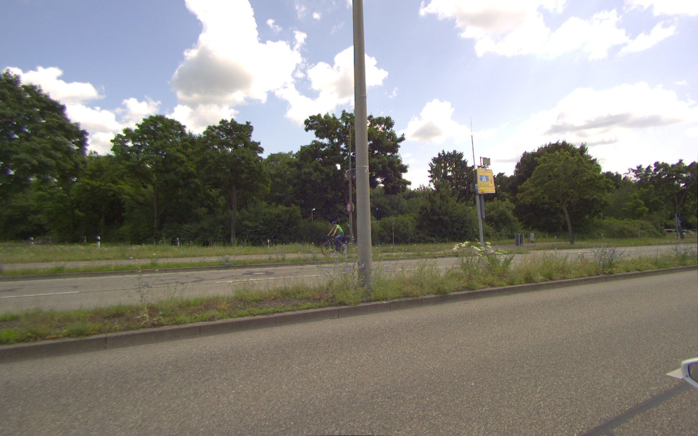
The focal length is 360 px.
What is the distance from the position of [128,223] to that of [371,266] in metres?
45.0

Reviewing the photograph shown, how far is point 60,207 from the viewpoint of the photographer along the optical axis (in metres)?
51.2

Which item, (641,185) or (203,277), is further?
(641,185)

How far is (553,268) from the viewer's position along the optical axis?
30.7 ft

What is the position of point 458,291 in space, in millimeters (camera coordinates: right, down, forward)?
(2082, 1319, 6934)

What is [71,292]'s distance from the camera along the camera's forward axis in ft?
25.4

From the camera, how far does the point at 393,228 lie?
35209mm

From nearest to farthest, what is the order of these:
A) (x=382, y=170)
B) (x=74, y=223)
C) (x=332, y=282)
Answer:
1. (x=332, y=282)
2. (x=382, y=170)
3. (x=74, y=223)

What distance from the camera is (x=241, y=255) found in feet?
47.7

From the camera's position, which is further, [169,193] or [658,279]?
[169,193]

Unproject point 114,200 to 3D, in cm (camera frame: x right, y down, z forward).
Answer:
(-3290, -264, 4964)

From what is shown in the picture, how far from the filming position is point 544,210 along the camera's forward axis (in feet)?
144

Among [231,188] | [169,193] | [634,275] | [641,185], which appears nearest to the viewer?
[634,275]

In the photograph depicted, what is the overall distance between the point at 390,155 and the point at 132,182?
3110 cm

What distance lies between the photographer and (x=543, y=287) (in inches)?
321

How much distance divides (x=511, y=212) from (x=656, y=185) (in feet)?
59.5

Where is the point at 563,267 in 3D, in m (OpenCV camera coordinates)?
(5.60, 1.21, 9.46)

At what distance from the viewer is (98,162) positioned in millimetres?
44409

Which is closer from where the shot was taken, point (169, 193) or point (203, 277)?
point (203, 277)

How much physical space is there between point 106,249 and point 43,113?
21975mm

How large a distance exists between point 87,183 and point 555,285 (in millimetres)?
50863

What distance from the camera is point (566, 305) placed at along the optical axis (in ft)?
21.5

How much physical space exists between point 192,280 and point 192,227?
3015cm
